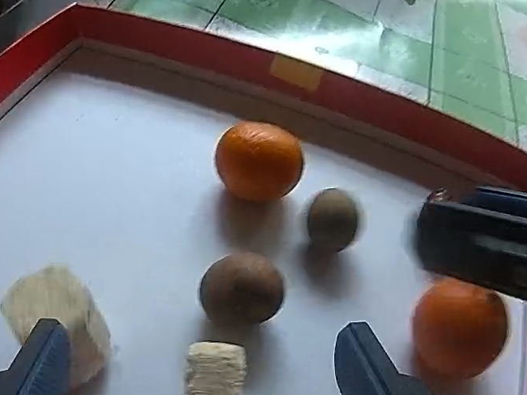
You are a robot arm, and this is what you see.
Q1. Looking at this photo, which side of the brown round fruit near 239,291 holds the beige crumbly cube near 47,295, left or right?
(A) right
(B) left
A1. B

Q2. When the wrist drifts right in the image from above the brown round fruit near 239,291, is it going away from or toward the beige crumbly cube near 47,295?
(A) away from
(B) toward
A2. A

